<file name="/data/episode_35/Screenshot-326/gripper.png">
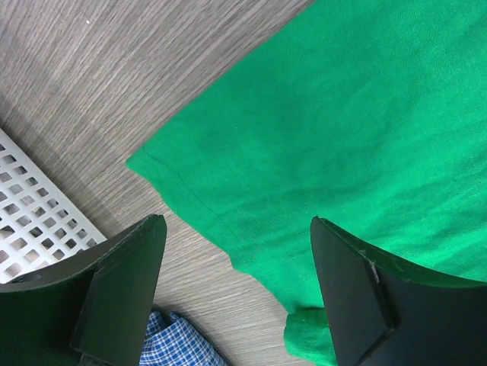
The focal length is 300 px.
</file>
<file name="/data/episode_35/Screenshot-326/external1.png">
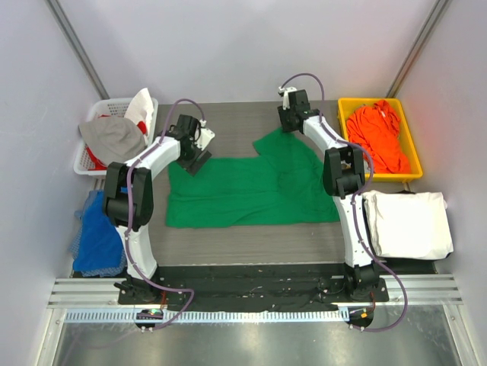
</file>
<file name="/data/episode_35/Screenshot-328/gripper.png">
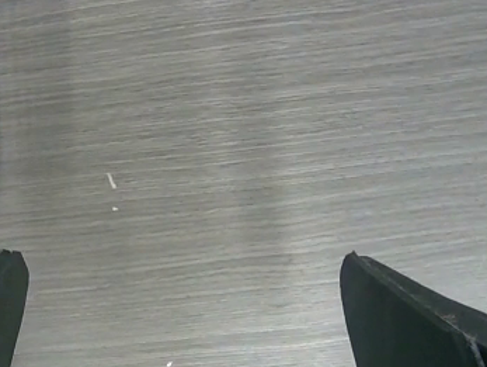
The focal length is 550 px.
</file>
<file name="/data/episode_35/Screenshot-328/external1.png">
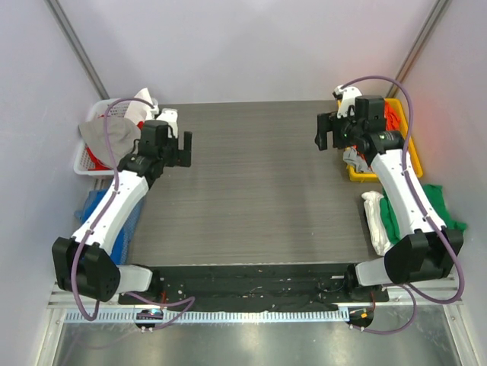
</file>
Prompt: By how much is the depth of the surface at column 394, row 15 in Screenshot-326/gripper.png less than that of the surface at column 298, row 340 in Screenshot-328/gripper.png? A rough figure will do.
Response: 21 cm

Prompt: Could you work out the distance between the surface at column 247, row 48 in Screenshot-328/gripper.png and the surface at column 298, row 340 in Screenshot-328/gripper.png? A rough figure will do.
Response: 18 cm

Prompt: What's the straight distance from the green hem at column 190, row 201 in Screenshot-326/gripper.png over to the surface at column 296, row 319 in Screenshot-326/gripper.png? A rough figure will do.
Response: 11 cm

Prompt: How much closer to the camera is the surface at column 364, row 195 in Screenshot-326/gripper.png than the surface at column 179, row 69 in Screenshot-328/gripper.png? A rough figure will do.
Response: 19 cm

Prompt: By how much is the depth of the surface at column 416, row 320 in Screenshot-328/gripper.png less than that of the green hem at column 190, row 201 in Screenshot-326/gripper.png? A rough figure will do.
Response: 10 cm

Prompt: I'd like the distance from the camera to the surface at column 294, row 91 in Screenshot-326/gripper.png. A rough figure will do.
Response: 14 cm

